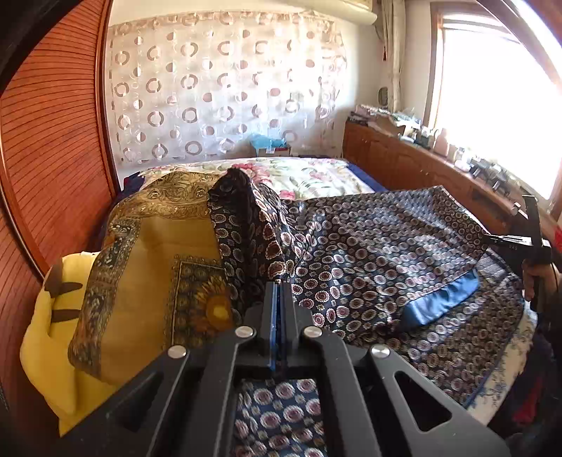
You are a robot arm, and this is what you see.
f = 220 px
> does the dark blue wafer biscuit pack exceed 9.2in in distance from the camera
not in this picture
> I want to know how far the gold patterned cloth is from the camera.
around 7.1in
